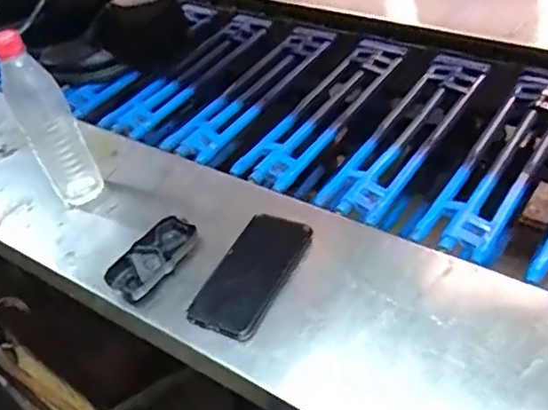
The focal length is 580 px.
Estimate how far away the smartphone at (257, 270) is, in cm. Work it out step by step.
Opposite edges: (287, 219), (215, 331)
Actual size across the view ≈ 14.6 cm
Apparent size = √((287 - 215)² + (331 - 219)²) = 133 px
Depth = focal length × actual size / apparent size = 580 × 14.6 / 133 = 63.7 cm
